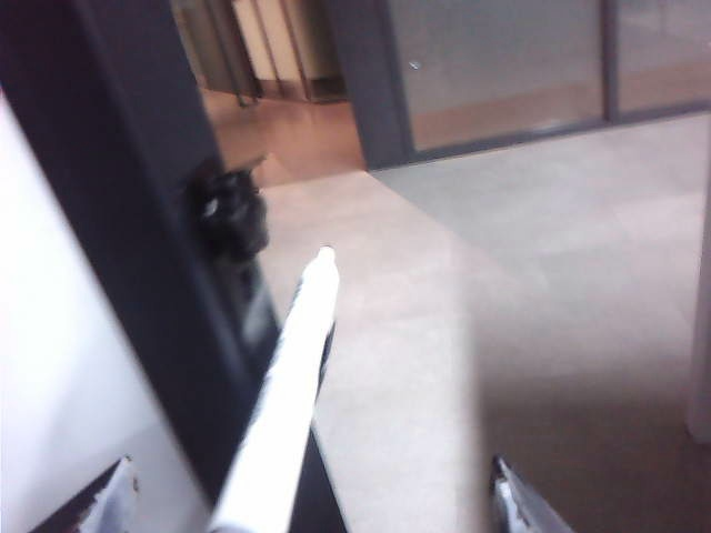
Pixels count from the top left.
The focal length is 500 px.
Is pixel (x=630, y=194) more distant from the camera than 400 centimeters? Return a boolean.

false

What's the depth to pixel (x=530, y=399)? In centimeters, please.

about 123.8 centimeters

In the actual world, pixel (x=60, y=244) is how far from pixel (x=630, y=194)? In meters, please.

about 2.256 meters

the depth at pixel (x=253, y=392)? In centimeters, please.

about 14.4 centimeters

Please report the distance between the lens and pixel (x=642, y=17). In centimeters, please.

about 239.3 centimeters

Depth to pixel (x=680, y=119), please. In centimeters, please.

about 265.1 centimeters

